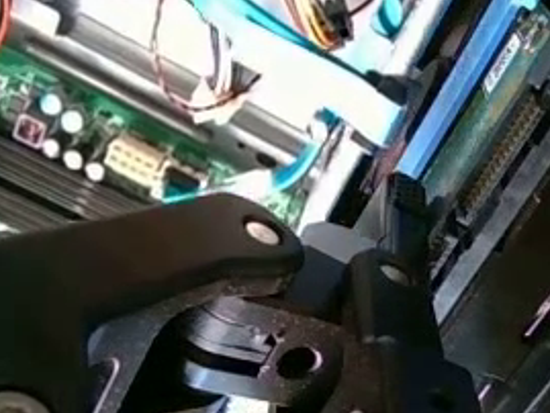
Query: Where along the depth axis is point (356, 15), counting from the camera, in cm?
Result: 30.4 cm
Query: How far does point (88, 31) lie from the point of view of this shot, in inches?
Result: 13.4 in
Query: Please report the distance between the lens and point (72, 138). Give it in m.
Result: 0.341 m
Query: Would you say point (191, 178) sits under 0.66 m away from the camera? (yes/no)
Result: Yes
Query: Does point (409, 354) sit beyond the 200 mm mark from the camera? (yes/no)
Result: No
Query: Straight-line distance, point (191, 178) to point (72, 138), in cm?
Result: 4.9 cm
